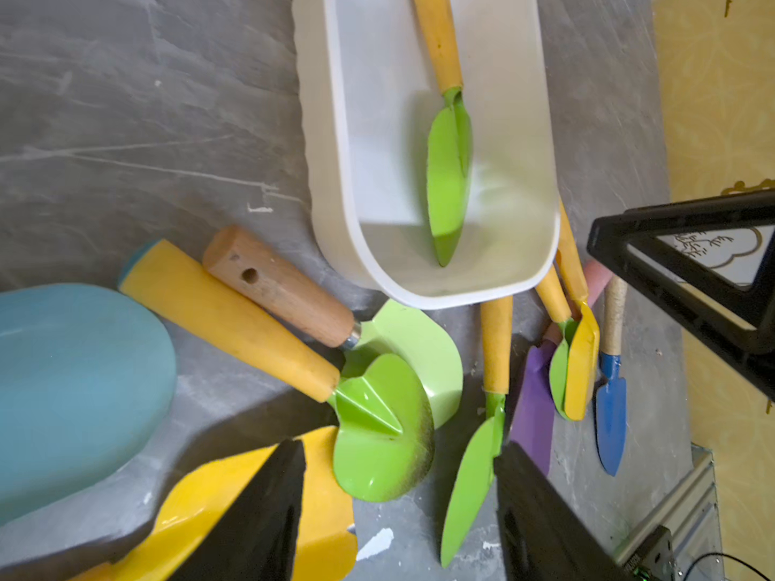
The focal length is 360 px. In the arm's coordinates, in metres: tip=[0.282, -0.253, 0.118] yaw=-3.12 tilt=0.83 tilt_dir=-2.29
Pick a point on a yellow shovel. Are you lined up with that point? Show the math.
Yellow shovel: pixel (199, 500)
Going straight down, the gripper lands at: (263, 383)
Gap right in the image ≈ -0.028 m
Gap up in the image ≈ -0.042 m
Image right, in the arm's axes = (cos(yaw), sin(yaw)) = (cos(-3.12), sin(-3.12)) = (-1.000, -0.022)
Image up, in the arm's axes = (-sin(yaw), cos(yaw)) = (0.022, -1.000)
Move = gap right × image right + gap up × image up = -0.028 × (-1.000, -0.022) + (-0.042) × (0.022, -1.000) = (0.027, 0.043) m
Target = tip + move = (0.282, -0.253) + (0.027, 0.043) = (0.309, -0.210) m
Length of the move = √(0.027² + 0.043²) = 0.051 m
Lined up (within 0.02 m)? 0.051 ≥ 0.02, so no
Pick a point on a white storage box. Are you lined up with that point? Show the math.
White storage box: pixel (370, 99)
Going straight down, the gripper lands at: (263, 383)
Gap right in the image ≈ 0.063 m
Gap up in the image ≈ 0.162 m
Image right, in the arm's axes = (cos(yaw), sin(yaw)) = (cos(-3.12), sin(-3.12)) = (-1.000, -0.022)
Image up, in the arm's axes = (-sin(yaw), cos(yaw)) = (0.022, -1.000)
Move = gap right × image right + gap up × image up = 0.063 × (-1.000, -0.022) + 0.162 × (0.022, -1.000) = (-0.059, -0.163) m
Target = tip + move = (0.282, -0.253) + (-0.059, -0.163) = (0.223, -0.416) m
Length of the move = √((-0.059)² + (-0.163)²) = 0.173 m
Lined up (within 0.02 m)? 0.173 ≥ 0.02, so no
